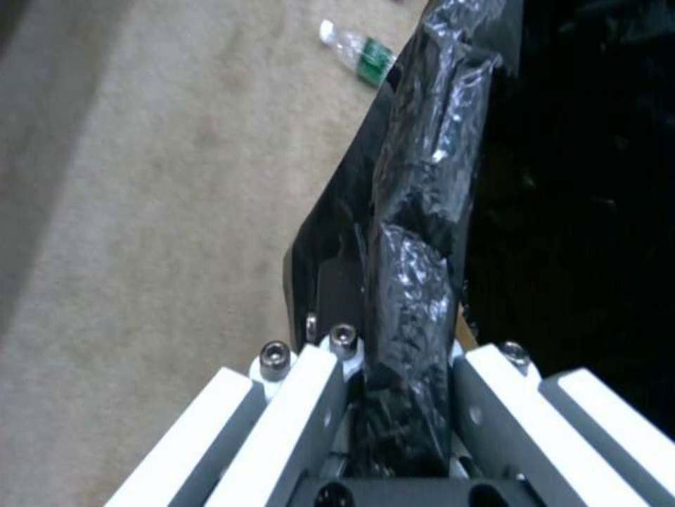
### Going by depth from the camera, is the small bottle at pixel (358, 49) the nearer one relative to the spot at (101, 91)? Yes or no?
no

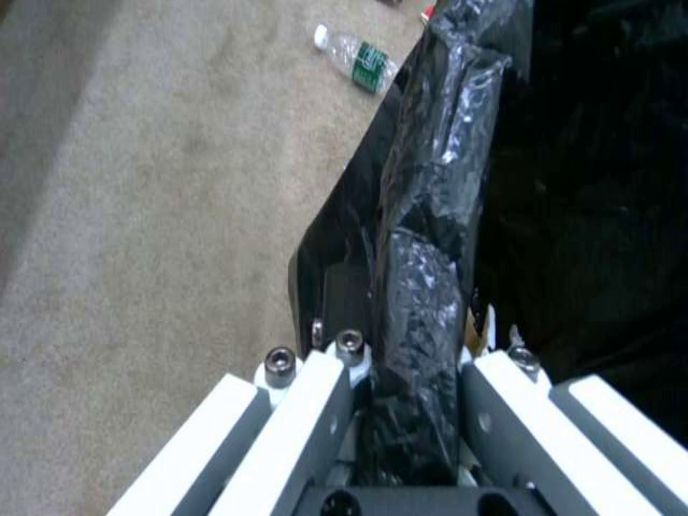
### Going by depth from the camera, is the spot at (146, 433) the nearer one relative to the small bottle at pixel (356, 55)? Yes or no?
yes

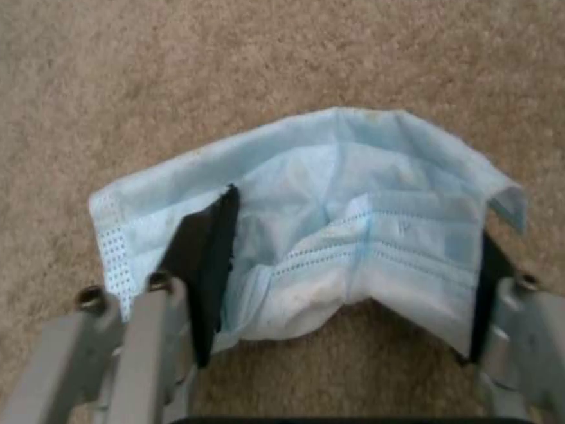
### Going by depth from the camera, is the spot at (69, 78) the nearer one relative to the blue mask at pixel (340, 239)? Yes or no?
no

